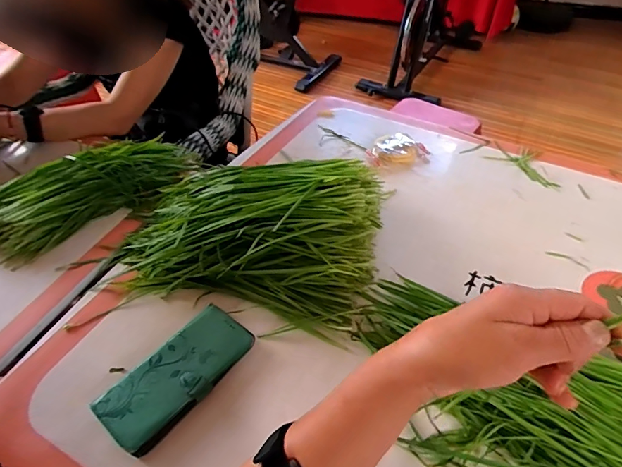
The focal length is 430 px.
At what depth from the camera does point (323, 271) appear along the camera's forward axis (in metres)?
0.50

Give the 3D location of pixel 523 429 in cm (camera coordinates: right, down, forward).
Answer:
(20.3, 18.6, 40.5)

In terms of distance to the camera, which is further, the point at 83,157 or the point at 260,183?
the point at 83,157

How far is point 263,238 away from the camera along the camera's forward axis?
514 millimetres

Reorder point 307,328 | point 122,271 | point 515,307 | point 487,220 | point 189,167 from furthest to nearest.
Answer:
point 189,167 > point 487,220 > point 122,271 > point 307,328 > point 515,307

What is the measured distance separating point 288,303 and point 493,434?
10.14 inches

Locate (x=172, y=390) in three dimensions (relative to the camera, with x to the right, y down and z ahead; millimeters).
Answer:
(-141, 159, 437)

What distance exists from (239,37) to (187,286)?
793 mm

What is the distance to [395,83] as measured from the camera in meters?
2.26

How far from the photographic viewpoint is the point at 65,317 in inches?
20.53

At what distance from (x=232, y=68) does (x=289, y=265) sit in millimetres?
768

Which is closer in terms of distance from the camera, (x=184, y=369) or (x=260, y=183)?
(x=184, y=369)

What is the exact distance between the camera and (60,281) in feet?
1.83

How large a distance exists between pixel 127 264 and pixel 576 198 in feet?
2.23

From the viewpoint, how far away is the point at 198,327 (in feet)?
1.61

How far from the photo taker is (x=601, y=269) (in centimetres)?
56.4

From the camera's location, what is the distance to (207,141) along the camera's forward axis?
38.00 inches

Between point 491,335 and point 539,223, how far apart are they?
0.46m

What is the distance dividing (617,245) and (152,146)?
2.397ft

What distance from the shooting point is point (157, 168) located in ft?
2.35

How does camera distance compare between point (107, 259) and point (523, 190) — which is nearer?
point (107, 259)

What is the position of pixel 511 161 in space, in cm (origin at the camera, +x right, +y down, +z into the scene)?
(35.2, -12.7, 74.6)

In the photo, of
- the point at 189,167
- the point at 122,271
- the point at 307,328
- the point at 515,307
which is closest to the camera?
the point at 515,307
